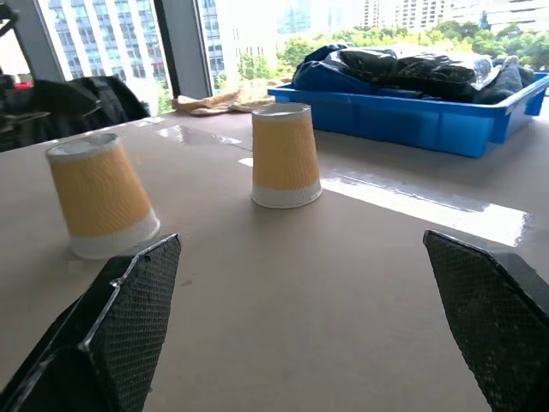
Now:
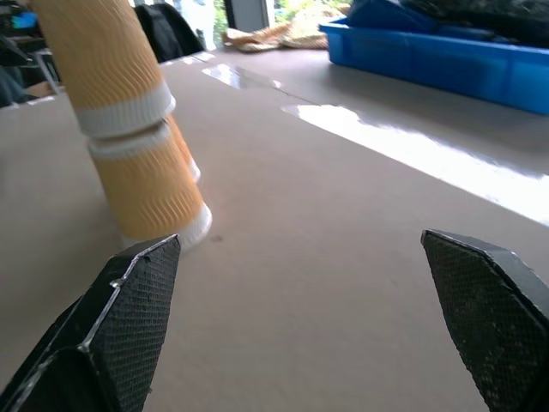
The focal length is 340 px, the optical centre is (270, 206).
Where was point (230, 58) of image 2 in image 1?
[181, 121]
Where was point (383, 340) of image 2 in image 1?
[379, 367]
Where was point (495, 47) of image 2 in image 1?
[428, 102]
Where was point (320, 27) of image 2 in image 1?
[268, 91]
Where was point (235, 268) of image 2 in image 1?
[207, 311]
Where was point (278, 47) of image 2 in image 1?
[228, 111]
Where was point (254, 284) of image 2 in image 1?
[230, 326]
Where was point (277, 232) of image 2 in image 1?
[249, 271]
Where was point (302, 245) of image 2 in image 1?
[277, 281]
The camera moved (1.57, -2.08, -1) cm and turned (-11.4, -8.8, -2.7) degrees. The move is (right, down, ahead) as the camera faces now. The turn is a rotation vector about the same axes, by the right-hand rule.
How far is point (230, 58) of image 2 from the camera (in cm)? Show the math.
Same point in image 1: (181, 121)
Lens distortion: small
With the camera's turn undone = (181, 121) rotated by (11.4, 8.8, 2.7) degrees = (237, 45)
Disparity in y = 45 - 58 = -13 px
Pixels from centre = 45 - 206 = -161 px
Depth = (focal length * move down - pixels from centre * move ahead) / disparity = (340 * (-2.08) - (-161) * (-1)) / (-13) = (-707.2 - 161) / (-13) = -868.2 / (-13) = 66.8 cm
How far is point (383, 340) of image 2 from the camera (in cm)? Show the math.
Same point in image 1: (379, 367)
Lens distortion: small
With the camera's turn undone = (379, 367) rotated by (11.4, 8.8, 2.7) degrees = (423, 303)
Disparity in x = 423 - 383 = 40 px
Pixels from centre = 423 - 270 = 153 px
Depth = (focal length * move right - pixels from centre * move ahead) / disparity = (340 * 1.57 - 153 * (-1)) / 40 = (533.8 - (-153)) / 40 = 686.8 / 40 = 17.2 cm
